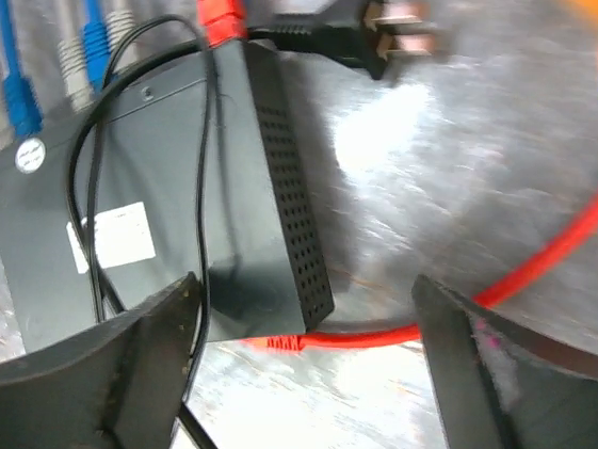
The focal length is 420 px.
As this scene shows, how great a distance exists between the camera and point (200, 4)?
15.0cm

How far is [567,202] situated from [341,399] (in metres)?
0.114

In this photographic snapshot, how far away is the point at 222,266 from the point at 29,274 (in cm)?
10.7

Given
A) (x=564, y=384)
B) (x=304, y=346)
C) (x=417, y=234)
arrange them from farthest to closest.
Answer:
(x=304, y=346)
(x=417, y=234)
(x=564, y=384)

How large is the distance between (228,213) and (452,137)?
0.264ft

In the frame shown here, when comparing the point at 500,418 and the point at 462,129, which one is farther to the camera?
the point at 462,129

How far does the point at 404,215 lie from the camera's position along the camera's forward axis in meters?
0.150

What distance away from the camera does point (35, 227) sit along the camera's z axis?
18.8 cm

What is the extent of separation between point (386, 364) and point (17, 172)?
0.181m

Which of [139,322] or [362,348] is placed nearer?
[139,322]

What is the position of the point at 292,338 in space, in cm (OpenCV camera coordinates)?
(-0.2, 4.6, 16.9)

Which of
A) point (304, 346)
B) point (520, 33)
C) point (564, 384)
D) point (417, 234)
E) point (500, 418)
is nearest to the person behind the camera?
point (564, 384)

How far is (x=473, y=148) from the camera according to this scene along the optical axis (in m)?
0.136

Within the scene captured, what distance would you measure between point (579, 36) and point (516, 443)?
11.3cm

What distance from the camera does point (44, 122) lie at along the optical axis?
0.751ft

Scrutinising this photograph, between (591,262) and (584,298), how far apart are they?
0.012 metres

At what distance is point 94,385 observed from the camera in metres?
0.078

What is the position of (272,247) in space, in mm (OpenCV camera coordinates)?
(-9, 8, 140)

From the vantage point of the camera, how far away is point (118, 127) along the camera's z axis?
161 mm

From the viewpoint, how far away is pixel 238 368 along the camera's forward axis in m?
0.196

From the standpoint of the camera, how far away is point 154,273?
0.160 m

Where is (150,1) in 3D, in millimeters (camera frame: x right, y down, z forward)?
(-65, -98, 185)

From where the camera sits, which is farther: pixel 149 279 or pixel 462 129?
pixel 149 279
